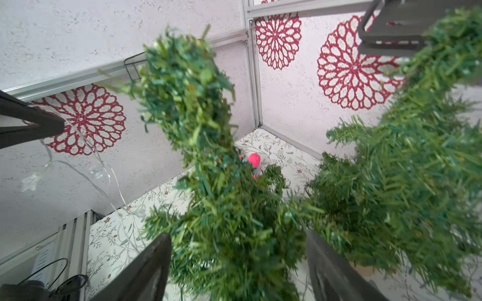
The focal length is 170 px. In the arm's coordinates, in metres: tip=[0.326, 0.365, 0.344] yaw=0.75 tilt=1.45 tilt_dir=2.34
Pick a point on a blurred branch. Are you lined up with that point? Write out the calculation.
Blurred branch: pixel (234, 208)
Going straight down, the gripper lands at: (248, 271)
Error right in the image ≈ -0.004 m
Error up in the image ≈ 0.025 m
Image right, in the arm's axes = (cos(yaw), sin(yaw)) = (cos(0.75), sin(0.75)) = (0.732, 0.682)
Image up, in the arm's axes = (-sin(yaw), cos(yaw)) = (-0.682, 0.732)
Move = error right × image right + error up × image up = -0.004 × (0.732, 0.682) + 0.025 × (-0.682, 0.732) = (-0.020, 0.016) m
New position = tip + move = (0.326, 0.365) + (-0.020, 0.016) = (0.306, 0.381) m
Distance to move = √((-0.020)² + 0.016²) = 0.026 m
Lined up (within 0.02 m)? 0.026 ≥ 0.02, so no
